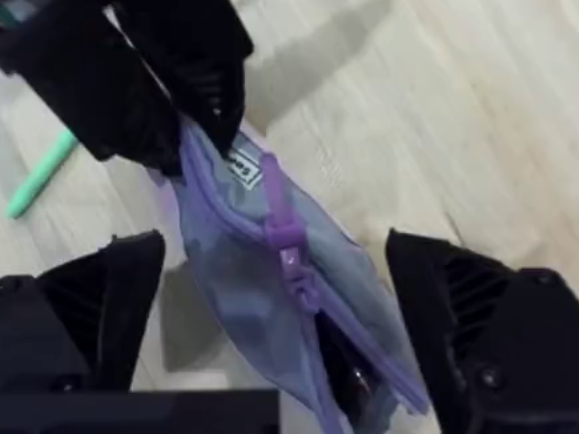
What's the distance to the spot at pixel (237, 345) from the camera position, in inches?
10.7 inches
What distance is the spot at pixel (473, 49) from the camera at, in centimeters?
32.9 centimeters
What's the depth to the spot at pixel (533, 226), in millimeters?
322 millimeters
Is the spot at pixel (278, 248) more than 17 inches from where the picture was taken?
no
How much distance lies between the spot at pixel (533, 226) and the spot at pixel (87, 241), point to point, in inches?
11.5 inches
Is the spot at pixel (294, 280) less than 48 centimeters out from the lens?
yes
